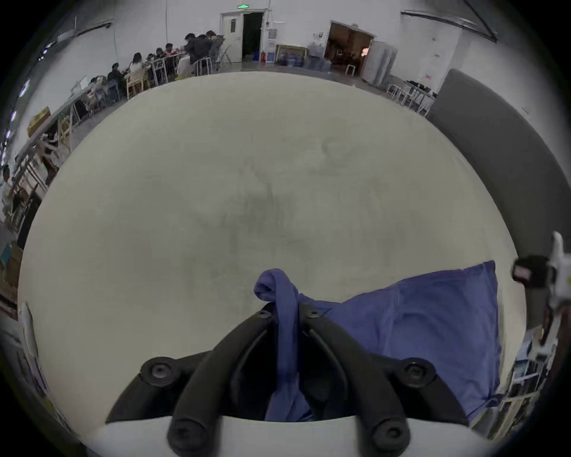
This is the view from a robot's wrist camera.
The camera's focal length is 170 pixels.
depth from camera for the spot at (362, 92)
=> Around 64.0 cm.
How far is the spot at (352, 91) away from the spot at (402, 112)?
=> Around 28.8 cm.
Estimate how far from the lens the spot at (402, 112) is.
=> Around 60.6 cm.
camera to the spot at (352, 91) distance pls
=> Around 61.2 cm.
